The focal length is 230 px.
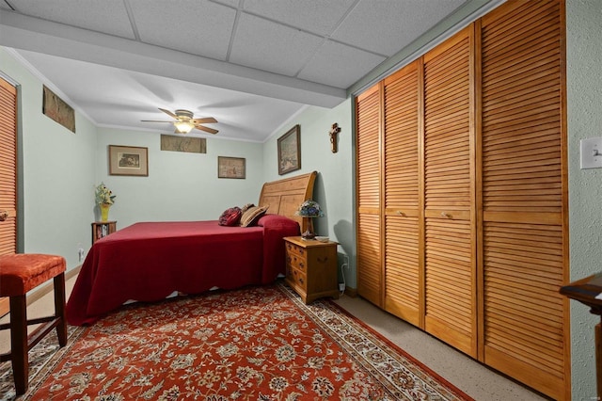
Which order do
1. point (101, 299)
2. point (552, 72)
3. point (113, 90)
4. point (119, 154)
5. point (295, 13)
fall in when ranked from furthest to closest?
1. point (119, 154)
2. point (113, 90)
3. point (101, 299)
4. point (295, 13)
5. point (552, 72)

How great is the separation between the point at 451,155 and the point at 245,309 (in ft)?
7.66

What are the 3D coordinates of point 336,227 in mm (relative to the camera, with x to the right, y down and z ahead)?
(456, 346, 2977)

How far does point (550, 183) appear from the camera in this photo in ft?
4.10

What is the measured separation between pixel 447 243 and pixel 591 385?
2.97ft

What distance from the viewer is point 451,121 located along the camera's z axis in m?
1.74

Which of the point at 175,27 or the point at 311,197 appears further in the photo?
the point at 311,197

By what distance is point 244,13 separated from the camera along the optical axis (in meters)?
1.65

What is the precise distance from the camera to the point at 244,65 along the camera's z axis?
231 centimetres

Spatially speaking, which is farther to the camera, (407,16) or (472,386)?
(407,16)

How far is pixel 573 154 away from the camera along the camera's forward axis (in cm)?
116

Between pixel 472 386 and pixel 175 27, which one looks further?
pixel 175 27

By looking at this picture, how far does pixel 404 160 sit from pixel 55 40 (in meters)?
2.95

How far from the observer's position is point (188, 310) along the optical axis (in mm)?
2379

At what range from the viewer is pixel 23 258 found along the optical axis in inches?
61.4

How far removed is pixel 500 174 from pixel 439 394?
135 centimetres

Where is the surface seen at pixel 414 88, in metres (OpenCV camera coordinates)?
(0.99, -0.98, 2.02)

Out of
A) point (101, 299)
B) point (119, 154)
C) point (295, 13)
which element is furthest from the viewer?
point (119, 154)

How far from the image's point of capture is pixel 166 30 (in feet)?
5.91

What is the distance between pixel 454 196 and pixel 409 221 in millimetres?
458

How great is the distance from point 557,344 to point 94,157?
626 cm

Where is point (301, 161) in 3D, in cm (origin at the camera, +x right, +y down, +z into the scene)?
(1, -64, 379)

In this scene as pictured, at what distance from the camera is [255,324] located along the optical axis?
2.07 meters
